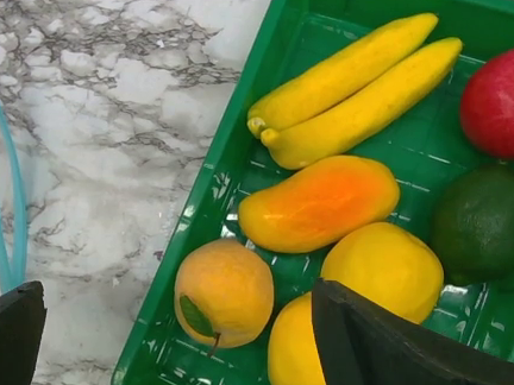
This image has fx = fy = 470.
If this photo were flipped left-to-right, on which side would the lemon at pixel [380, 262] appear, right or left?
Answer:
Left
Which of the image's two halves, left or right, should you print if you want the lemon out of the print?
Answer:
Left
